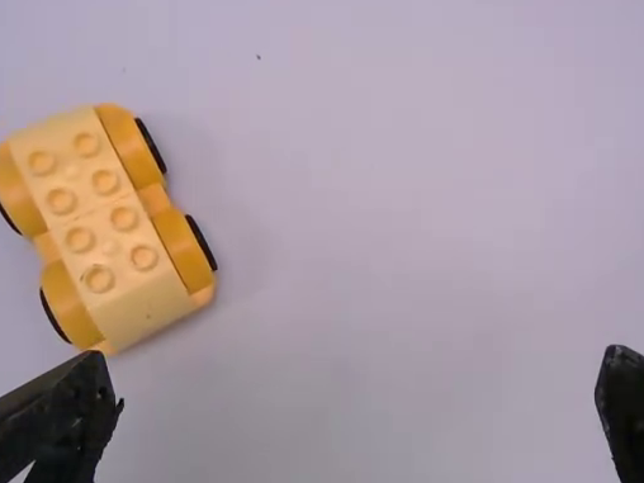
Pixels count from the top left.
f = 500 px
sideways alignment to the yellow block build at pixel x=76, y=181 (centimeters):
10.0 left
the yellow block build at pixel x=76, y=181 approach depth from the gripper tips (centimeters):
9.1
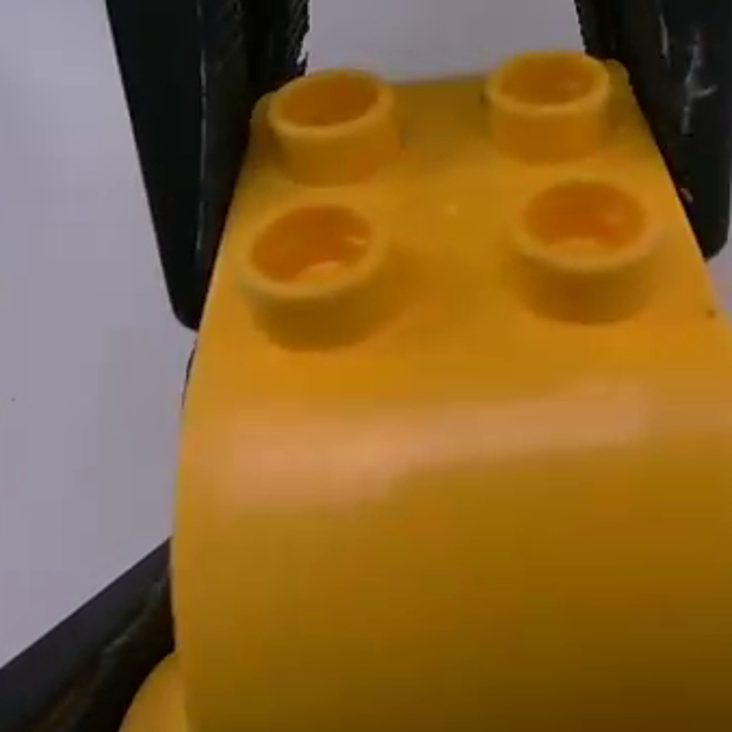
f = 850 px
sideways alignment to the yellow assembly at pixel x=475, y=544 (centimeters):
0.1 left
